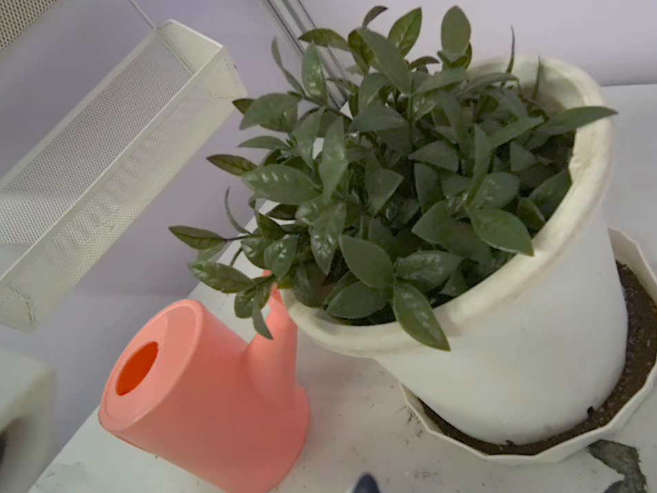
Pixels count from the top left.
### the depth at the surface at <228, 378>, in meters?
Approx. 0.308m

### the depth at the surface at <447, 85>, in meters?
Approx. 0.176m

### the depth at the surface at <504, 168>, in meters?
Approx. 0.182m

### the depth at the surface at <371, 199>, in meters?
Approx. 0.172m

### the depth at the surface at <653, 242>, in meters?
Approx. 0.282m

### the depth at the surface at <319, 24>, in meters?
Approx. 0.671m

